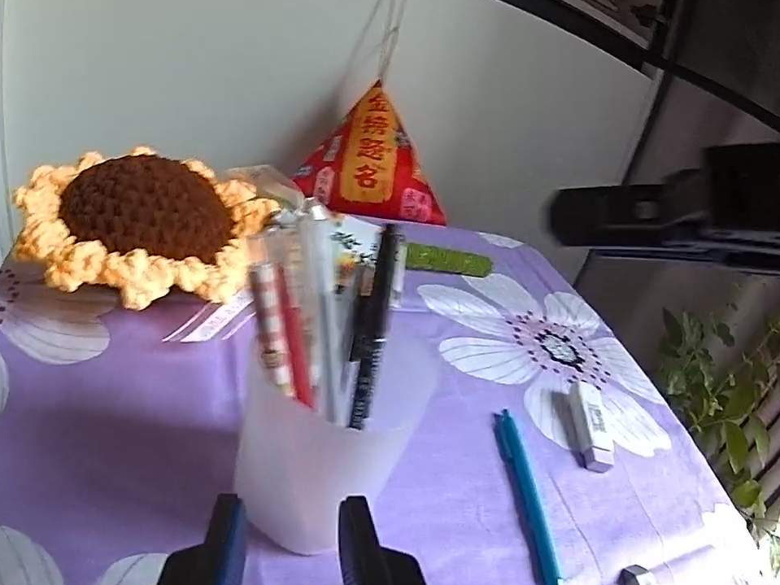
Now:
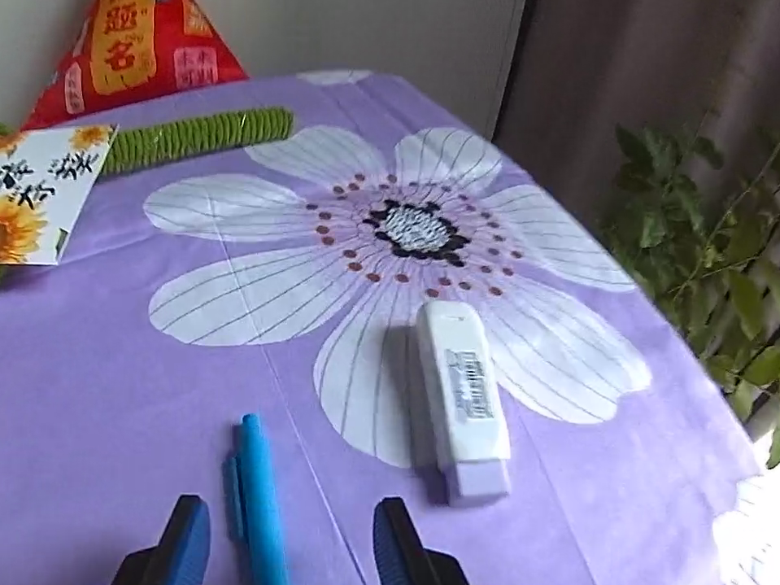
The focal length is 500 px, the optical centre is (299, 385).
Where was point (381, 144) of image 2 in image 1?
[536, 295]
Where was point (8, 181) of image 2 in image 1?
[346, 244]
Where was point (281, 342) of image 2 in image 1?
[508, 384]
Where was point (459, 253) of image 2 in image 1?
[580, 366]
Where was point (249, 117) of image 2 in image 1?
[470, 258]
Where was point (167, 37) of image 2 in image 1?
[402, 176]
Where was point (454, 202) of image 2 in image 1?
[576, 339]
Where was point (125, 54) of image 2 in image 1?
[370, 177]
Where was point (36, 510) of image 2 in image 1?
hidden
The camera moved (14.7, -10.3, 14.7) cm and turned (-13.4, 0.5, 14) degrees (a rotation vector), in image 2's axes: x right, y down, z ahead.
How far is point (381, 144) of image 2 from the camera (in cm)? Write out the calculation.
Match in image 1: (536, 295)
Lens distortion: too large to triangulate
Depth ≈ 28.5 cm
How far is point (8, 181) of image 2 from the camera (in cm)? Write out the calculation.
Match in image 1: (346, 244)
Lens distortion: too large to triangulate
Depth ≈ 21.4 cm
